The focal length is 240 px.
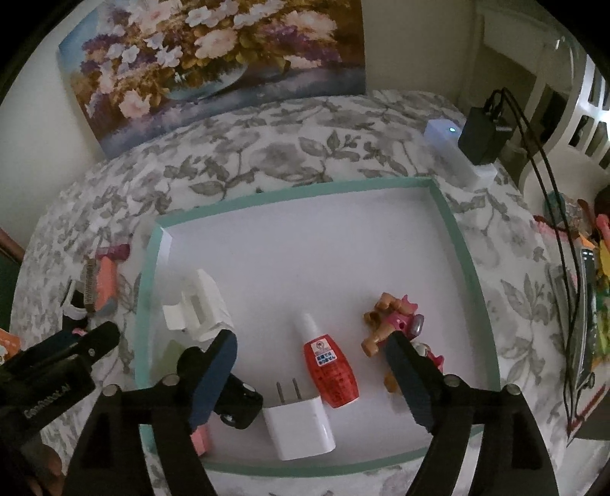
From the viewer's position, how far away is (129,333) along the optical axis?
19.6 cm

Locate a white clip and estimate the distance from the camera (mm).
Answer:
[200,305], 168 mm

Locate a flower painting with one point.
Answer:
(214, 57)

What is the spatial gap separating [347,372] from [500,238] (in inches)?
8.82

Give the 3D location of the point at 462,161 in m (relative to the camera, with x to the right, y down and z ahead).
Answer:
(0.187, -0.131, 0.221)

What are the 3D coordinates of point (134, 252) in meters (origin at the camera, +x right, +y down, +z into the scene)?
(-0.221, -0.020, 0.237)

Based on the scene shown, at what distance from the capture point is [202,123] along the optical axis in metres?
0.341

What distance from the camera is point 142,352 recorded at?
0.163m

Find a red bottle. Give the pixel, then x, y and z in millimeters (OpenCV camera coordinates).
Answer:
(330,364), at (15, 65, 150)

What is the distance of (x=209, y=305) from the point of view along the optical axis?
0.165 meters

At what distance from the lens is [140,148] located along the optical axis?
0.349 metres

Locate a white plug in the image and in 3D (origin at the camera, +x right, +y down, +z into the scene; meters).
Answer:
(299, 424), at (-0.006, 0.102, 0.130)

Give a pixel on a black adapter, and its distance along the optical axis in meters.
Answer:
(482,133), 0.172 meters

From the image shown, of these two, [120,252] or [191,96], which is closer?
[120,252]

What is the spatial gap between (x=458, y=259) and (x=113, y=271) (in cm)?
38.3

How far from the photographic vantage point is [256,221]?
0.226 meters

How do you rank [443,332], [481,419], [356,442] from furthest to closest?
1. [443,332]
2. [356,442]
3. [481,419]

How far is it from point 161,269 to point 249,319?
114 mm

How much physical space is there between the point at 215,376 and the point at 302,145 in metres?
0.282

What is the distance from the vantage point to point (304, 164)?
0.260 metres

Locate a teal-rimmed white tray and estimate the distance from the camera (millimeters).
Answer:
(305, 188), 207 millimeters

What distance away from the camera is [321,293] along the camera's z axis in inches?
7.60

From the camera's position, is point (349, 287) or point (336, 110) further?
point (336, 110)
